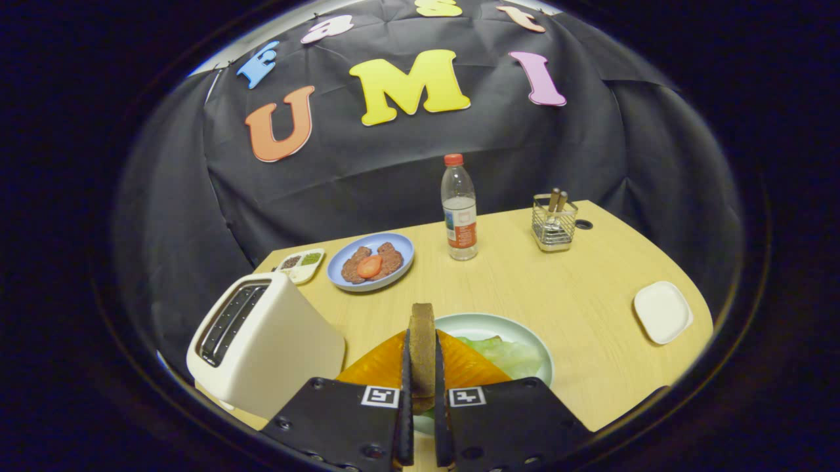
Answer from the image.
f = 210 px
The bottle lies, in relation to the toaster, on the right side of it in the image.
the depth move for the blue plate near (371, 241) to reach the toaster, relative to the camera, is closer
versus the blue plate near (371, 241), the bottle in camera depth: closer
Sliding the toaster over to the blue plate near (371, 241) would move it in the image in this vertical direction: up.
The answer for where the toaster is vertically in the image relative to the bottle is down.
